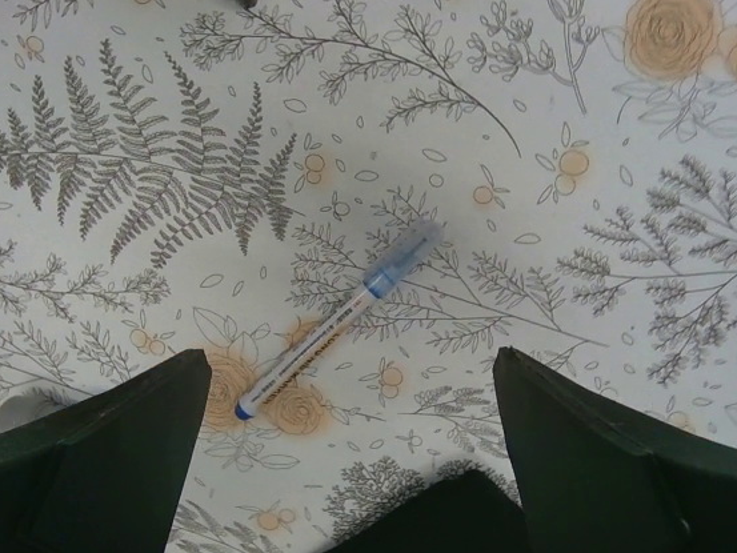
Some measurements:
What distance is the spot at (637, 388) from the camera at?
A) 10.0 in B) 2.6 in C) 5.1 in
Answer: A
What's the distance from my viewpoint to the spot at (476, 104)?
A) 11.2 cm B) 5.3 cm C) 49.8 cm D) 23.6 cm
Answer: D
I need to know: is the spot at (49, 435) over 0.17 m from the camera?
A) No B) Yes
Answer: A
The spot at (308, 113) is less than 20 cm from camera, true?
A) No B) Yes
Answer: A
